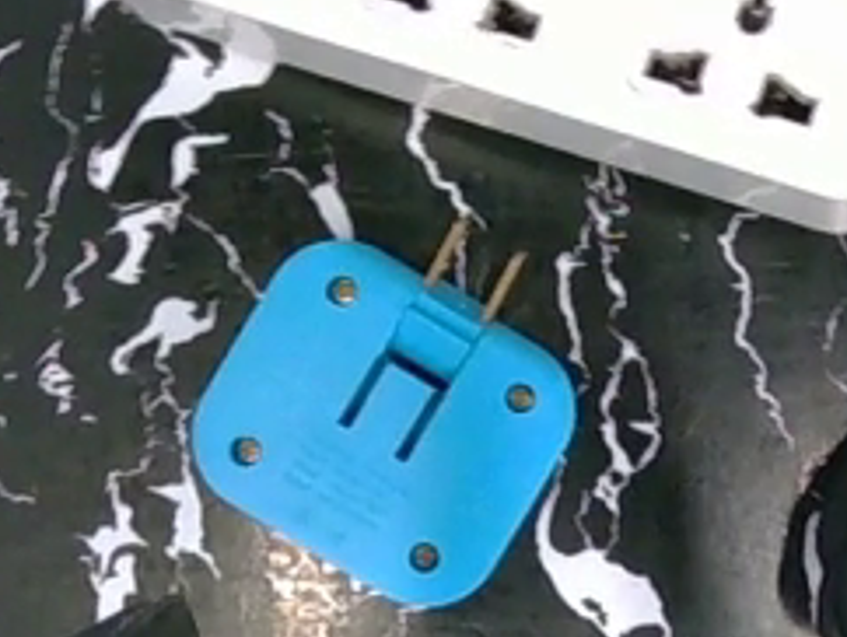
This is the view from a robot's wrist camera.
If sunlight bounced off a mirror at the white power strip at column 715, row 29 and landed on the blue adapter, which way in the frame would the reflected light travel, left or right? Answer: Left.
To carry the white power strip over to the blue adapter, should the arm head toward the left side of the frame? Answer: Yes.
